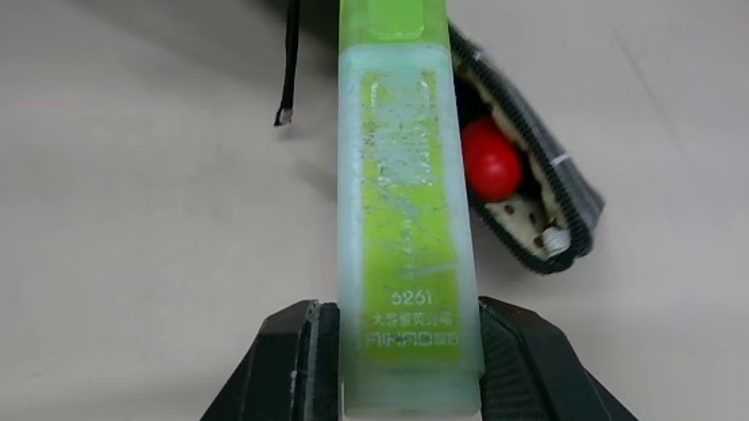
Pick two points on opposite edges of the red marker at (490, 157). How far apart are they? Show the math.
True size ≈ 3.0 cm
Endpoints: (481, 119), (501, 200)
Apparent size = √((501 − 481)² + (200 − 119)²) = 83 px
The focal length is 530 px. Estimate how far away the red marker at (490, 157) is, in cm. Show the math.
Distance from the camera = focal length × true size ÷ apparent size = 530 × 3.0 ÷ 83 = 19.2 cm
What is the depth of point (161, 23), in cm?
23.4
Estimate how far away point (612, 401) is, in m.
0.067
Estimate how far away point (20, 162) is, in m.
0.194
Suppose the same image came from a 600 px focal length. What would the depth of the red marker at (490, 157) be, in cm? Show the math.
Distance from the camera = focal length × true size ÷ apparent size = 600 × 3.0 ÷ 83 = 21.7 cm
